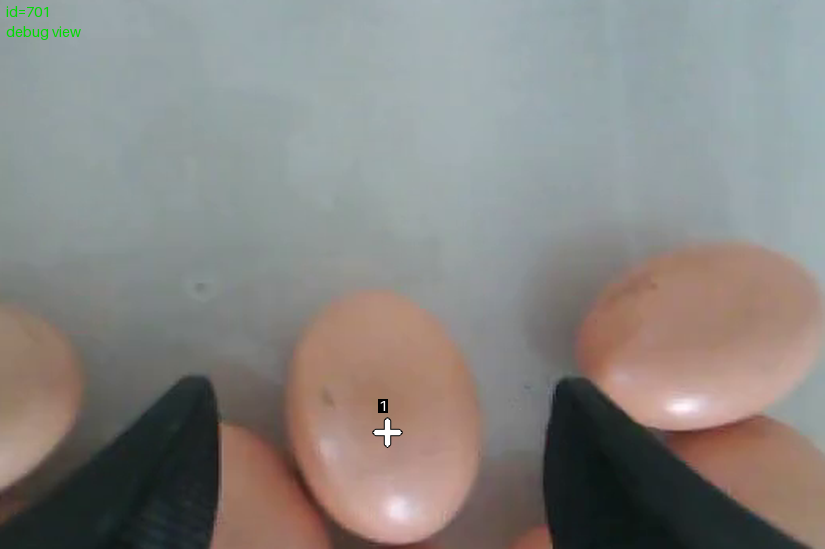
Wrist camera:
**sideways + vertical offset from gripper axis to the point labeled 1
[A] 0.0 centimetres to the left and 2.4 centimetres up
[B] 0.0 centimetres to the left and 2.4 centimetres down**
[B]

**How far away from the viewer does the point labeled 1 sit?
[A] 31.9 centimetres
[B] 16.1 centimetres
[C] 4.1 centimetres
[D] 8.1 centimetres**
[B]

